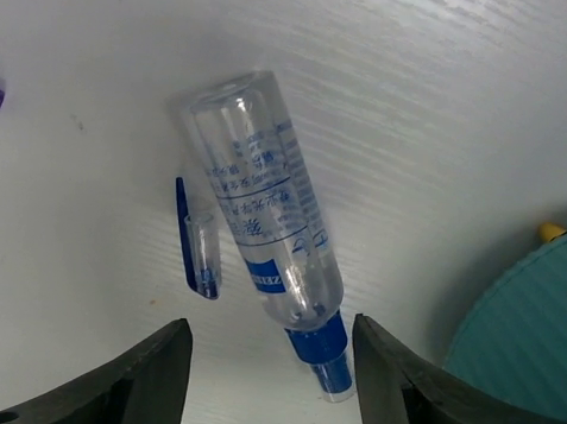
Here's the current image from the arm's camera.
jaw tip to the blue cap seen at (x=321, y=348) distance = 3.9 centimetres.
